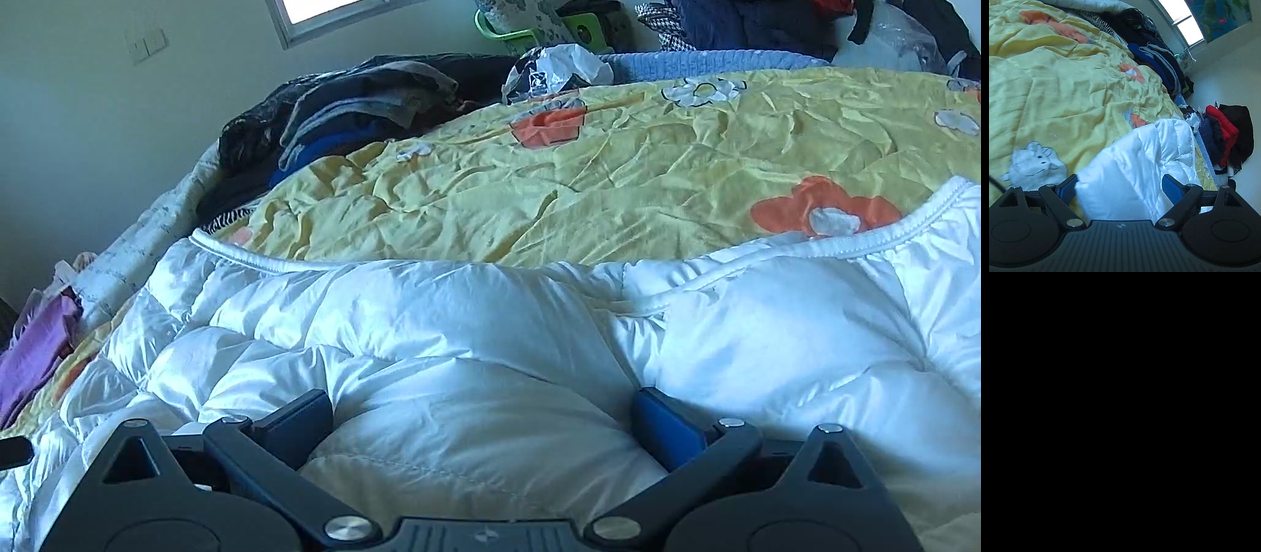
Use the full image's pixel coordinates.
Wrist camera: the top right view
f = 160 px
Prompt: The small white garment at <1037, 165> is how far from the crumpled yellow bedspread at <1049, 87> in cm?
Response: 10.0cm.

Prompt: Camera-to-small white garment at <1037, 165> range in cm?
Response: 12.3cm.

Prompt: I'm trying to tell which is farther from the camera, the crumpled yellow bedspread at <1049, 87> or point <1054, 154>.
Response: The crumpled yellow bedspread at <1049, 87>.

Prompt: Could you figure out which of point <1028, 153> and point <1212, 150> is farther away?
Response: Point <1212, 150>.

